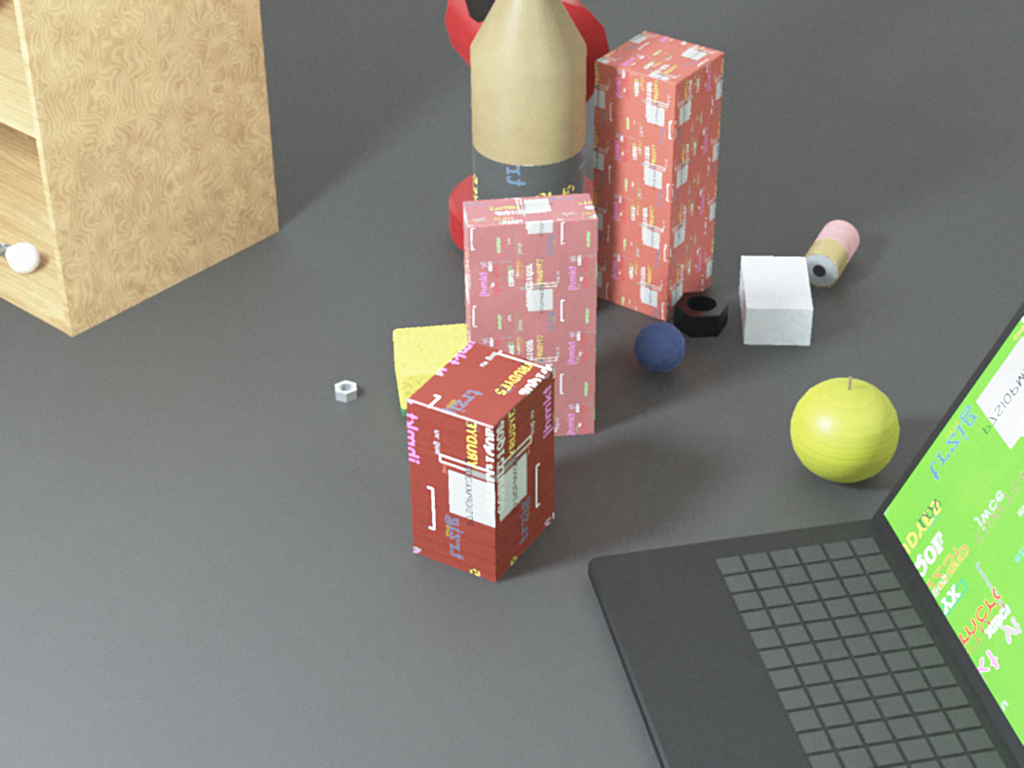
1. Could you work out the distance between the bulb near (20, 256) and the box near (482, 459) (feet)?
I'd say 2 feet.
2. Tell me the distance from the viewpoint to the battery near (831, 253). Give it in feet.
Maybe 5 feet.
3. how far away is the box near (482, 459) from the camera in this shot
Give it in feet.
It's roughly 4 feet from the lens.
4. The bulb near (20, 256): less than 10 feet from camera? (yes/no)
Yes
